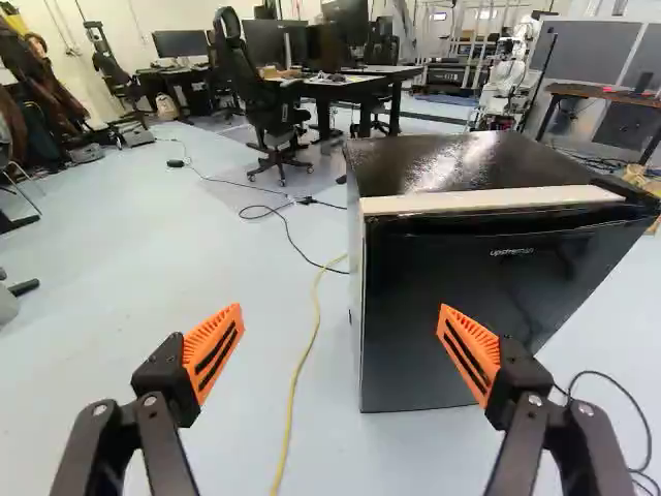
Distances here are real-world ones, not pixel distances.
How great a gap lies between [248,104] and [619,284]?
8.622 feet

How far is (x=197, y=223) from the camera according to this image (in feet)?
6.091

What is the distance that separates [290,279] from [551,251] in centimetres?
116.1

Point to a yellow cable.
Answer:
(293, 381)

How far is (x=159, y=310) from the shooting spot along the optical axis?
4.066 feet

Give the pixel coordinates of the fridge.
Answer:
(464, 309)

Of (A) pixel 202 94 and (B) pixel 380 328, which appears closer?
(B) pixel 380 328

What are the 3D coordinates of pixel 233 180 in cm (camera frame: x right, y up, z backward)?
(-106.2, 77.9, -246.2)

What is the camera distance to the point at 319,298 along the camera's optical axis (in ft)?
4.141

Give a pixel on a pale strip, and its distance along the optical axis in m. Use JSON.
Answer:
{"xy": [491, 200], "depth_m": 0.389}

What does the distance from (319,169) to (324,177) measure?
20.7 cm

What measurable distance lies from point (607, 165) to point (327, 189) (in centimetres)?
287.1

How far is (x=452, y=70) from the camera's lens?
179.51 inches

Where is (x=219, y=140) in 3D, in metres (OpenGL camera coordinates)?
(-1.789, 1.753, -3.638)

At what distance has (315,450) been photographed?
30.91 inches

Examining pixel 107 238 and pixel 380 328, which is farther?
pixel 107 238

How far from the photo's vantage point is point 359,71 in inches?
79.06

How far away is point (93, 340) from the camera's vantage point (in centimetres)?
112.1

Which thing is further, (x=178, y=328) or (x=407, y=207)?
(x=178, y=328)

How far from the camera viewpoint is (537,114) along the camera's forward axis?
2.567m
